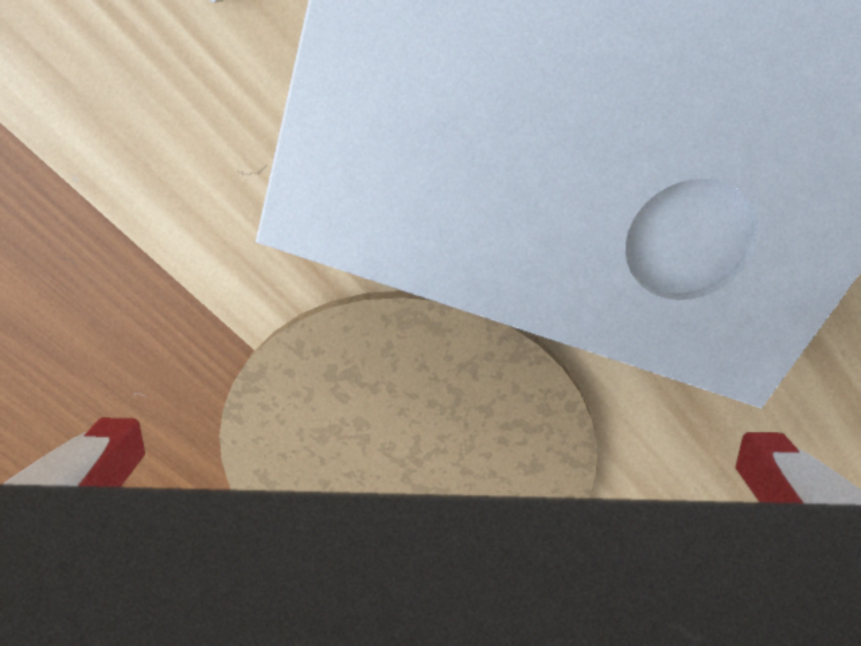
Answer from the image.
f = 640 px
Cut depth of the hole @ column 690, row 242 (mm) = 3 mm
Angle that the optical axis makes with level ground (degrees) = 62 deg
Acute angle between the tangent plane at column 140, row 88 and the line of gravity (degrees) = 90 deg
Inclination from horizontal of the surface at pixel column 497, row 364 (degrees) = 0 deg
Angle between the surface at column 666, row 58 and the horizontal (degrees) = 0 deg
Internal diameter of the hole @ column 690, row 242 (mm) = 25 mm
